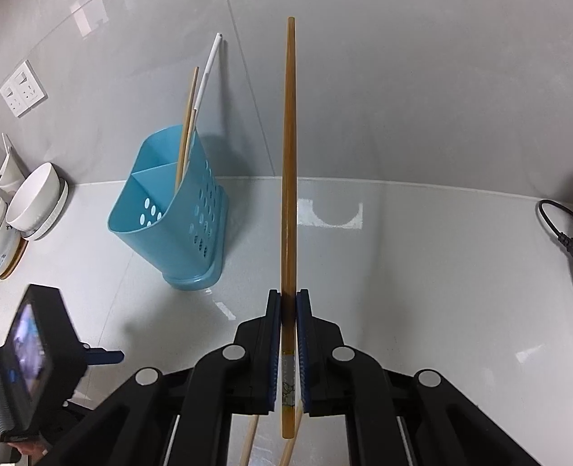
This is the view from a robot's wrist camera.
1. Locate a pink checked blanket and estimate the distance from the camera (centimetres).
No pink checked blanket in view, so I can't say.
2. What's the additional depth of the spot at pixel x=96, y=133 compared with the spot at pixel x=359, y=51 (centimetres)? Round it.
15 cm
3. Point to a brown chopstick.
x=289, y=153
